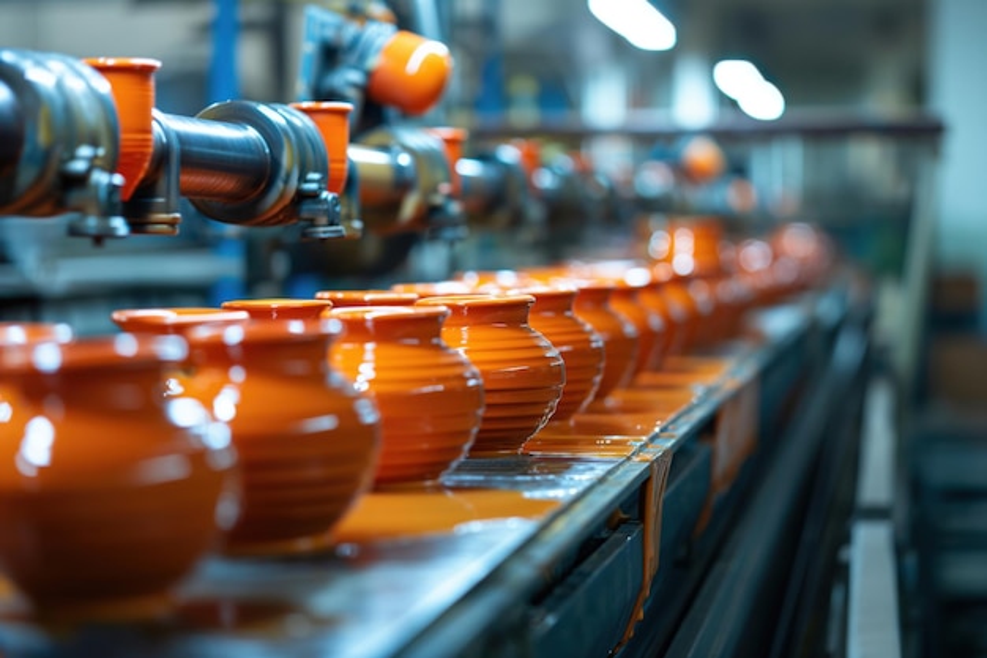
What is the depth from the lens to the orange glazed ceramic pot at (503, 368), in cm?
206.4
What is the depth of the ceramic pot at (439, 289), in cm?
270.3
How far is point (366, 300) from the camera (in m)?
2.102
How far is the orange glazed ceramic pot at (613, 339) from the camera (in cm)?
285.5
